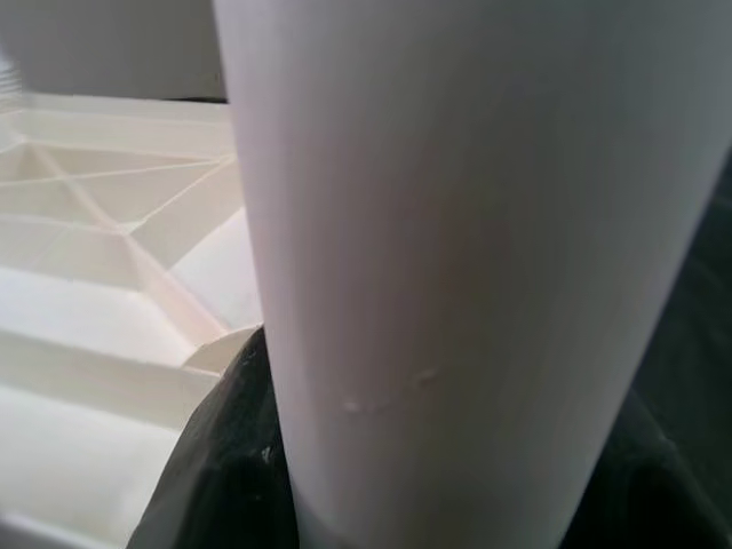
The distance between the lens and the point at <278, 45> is 4.8 cm.
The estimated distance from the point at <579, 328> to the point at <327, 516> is 4.0 cm.
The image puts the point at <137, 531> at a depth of 5.7 cm.
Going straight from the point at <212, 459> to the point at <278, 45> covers 4.9 cm.
